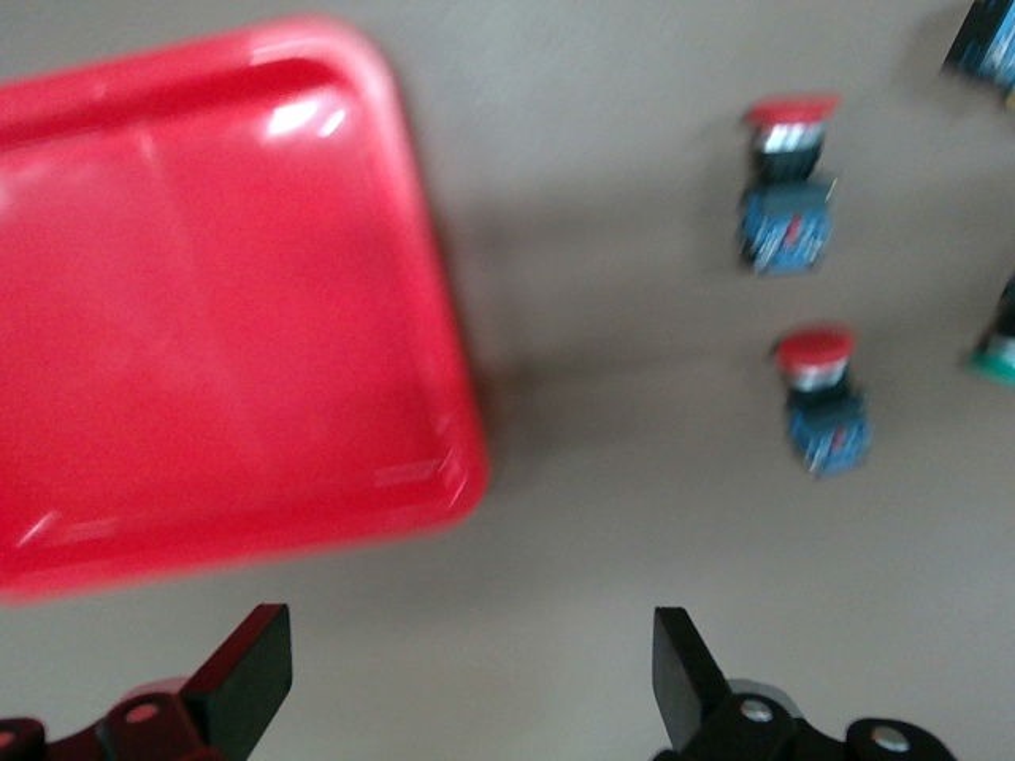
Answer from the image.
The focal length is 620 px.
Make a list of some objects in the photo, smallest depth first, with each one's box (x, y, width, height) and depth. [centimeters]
- blue bottle with red cap: [741, 94, 100, 180], 30.3 cm
- red plastic tray: [0, 19, 487, 577], 34.1 cm
- blue bottle with red cap: [776, 325, 96, 151], 34.3 cm

